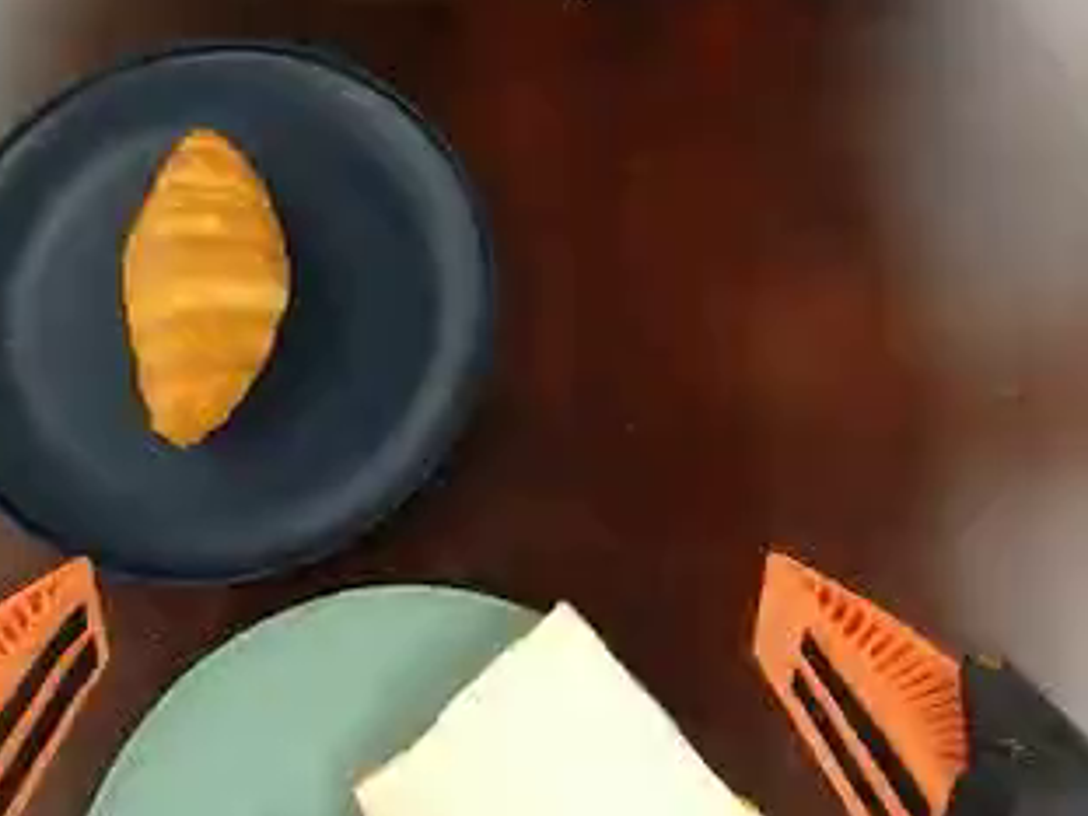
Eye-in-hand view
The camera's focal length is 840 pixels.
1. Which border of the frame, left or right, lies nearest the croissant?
left
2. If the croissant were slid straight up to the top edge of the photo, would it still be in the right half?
no
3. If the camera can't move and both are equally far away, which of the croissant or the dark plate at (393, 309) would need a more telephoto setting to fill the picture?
the croissant
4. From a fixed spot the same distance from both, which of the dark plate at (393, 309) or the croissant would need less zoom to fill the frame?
the dark plate
